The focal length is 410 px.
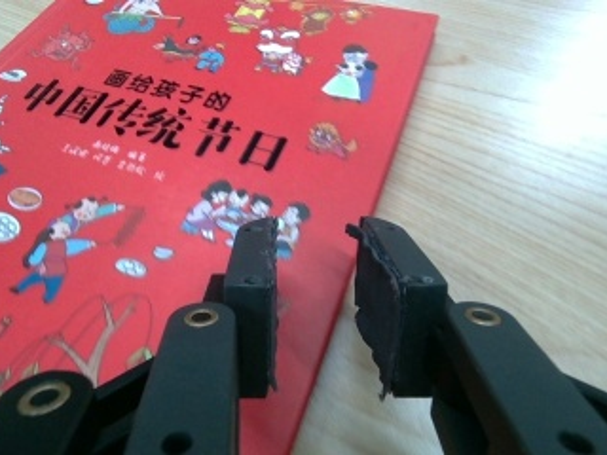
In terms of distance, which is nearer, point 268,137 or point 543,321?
point 543,321

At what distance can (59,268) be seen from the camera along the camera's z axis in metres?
0.12

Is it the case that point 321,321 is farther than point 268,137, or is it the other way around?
point 268,137

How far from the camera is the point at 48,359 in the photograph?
105mm

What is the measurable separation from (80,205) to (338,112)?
0.09 meters

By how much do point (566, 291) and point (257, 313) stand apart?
0.10 m

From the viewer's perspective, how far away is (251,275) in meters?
0.07

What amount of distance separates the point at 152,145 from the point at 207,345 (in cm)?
10.1

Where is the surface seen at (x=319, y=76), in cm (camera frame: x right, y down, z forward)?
(0.6, -5.7, 15.6)

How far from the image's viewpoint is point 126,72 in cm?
16.2

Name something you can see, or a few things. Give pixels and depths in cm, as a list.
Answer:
- red book [118,162]: 13.8 cm

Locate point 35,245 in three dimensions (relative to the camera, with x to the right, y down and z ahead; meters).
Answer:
(-0.083, 0.006, 0.123)

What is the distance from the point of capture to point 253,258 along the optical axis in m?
0.08

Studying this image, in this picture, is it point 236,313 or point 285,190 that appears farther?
point 285,190

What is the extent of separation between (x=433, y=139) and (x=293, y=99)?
0.173ft

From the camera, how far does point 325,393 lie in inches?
4.26

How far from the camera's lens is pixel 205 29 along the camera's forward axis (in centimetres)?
17.4

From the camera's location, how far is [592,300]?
4.66 inches
